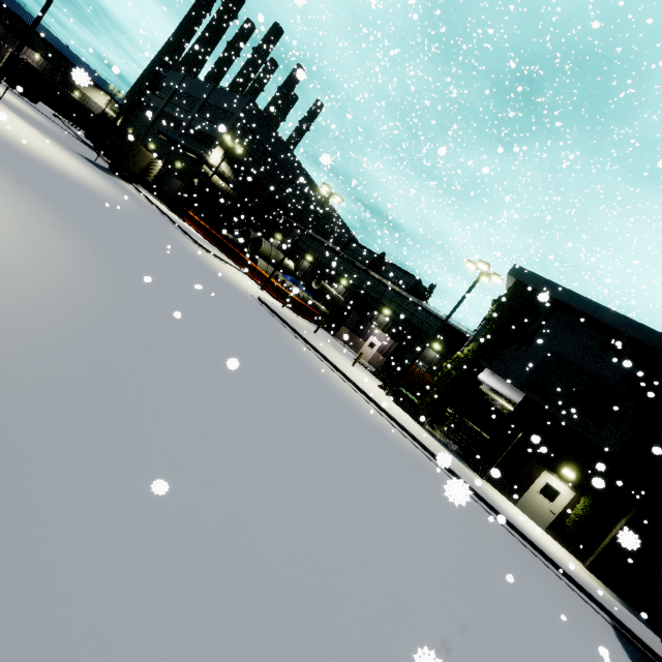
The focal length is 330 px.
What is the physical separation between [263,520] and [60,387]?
2.98 meters

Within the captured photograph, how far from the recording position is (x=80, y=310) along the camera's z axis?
5824 millimetres

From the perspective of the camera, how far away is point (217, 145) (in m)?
36.0

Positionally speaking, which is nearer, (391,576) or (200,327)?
(391,576)

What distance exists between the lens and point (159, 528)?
324 cm

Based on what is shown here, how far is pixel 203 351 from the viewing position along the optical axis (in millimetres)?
7980

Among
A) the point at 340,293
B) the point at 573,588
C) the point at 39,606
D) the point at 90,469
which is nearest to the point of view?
the point at 39,606

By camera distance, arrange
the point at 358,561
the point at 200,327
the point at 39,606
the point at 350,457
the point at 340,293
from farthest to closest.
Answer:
the point at 340,293
the point at 200,327
the point at 350,457
the point at 358,561
the point at 39,606

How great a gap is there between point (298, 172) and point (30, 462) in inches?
1796

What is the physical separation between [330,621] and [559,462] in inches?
691

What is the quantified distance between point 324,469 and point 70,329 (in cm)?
511

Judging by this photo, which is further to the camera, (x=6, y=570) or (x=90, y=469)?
(x=90, y=469)

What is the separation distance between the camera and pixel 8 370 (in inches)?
145

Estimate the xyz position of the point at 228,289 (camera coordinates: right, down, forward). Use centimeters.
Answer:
(-563, -229, 1811)

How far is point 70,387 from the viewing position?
4082mm

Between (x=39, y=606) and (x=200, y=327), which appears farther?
(x=200, y=327)

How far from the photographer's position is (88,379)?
444 cm

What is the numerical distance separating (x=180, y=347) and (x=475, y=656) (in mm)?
7373

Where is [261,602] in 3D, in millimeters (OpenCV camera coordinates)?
(-692, 2692, 3281)

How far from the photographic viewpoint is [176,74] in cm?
4516

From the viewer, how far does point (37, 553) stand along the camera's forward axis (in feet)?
7.98

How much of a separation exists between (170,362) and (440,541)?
704cm

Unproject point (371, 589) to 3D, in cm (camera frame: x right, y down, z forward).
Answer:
(56, 354, 454)
